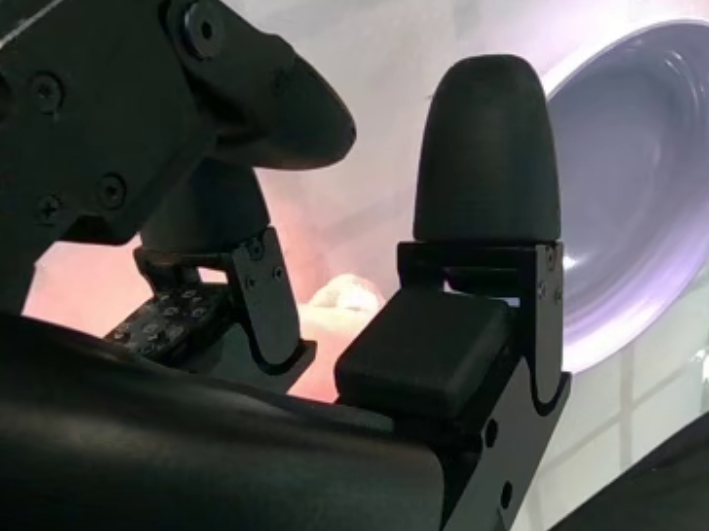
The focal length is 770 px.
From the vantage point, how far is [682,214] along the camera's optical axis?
40.9 cm

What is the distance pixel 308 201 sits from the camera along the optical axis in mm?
296

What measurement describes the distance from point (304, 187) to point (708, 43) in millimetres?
188

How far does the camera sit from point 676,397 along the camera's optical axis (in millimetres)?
562

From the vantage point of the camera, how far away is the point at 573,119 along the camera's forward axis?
1.126ft

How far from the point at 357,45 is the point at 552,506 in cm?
40.6

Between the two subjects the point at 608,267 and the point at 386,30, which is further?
the point at 608,267

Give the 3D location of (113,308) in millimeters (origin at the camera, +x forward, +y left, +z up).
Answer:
(276, 81, -15)

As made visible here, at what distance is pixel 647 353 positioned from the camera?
0.498 meters

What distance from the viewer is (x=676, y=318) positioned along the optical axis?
0.495 meters

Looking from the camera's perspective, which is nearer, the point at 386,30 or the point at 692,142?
the point at 386,30

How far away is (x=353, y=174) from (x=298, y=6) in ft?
0.227

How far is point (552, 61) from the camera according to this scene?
321mm

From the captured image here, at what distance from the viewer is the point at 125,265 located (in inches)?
10.63

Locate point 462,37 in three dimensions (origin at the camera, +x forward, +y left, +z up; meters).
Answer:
(0.293, -0.042, 0.087)

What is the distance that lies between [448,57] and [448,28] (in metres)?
0.012
